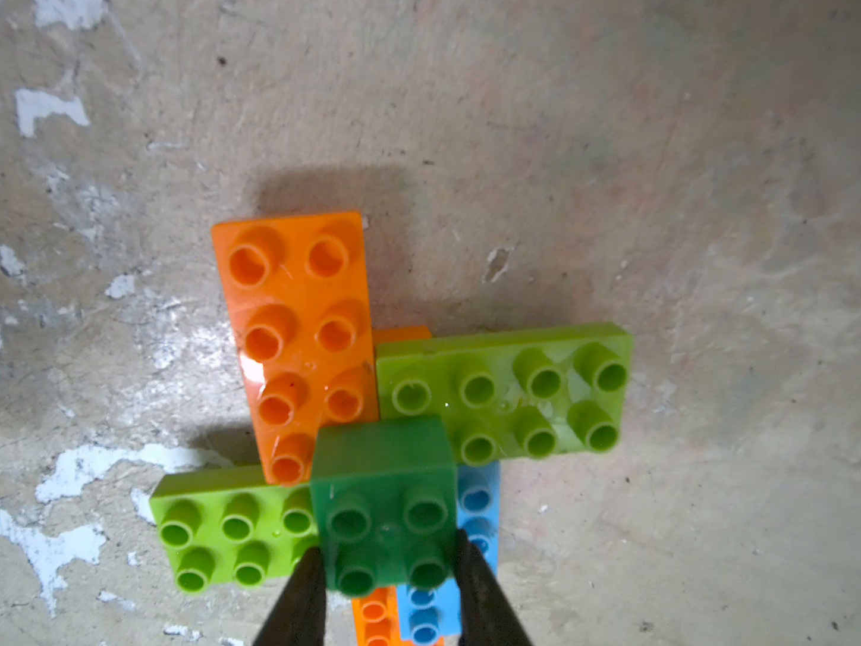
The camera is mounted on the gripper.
(1) Placing cropped thumbnails of the orange brick at <292, 263> and the lime green brick at <526, 392> side by side in their original left-to-right order, which would be at the right end, the orange brick at <292, 263> or the lime green brick at <526, 392>?
A. the lime green brick B. the orange brick
Solution: A. the lime green brick
(2) If the orange brick at <292, 263> slides right in the image, does the sideways gap between it and the lime green brick at <526, 392> get smaller?
A. yes B. no
Solution: A. yes
